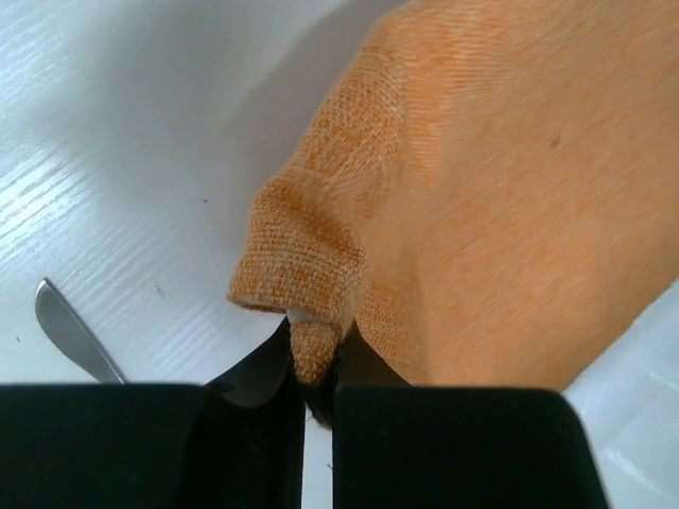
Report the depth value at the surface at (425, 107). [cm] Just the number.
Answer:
20.0
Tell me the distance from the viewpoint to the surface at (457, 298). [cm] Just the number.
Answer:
27.2
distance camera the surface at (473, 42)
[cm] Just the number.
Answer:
20.1
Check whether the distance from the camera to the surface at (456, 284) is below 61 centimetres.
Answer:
Yes.
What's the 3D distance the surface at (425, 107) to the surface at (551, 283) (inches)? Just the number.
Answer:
7.1
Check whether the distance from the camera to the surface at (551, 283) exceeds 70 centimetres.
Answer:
No.
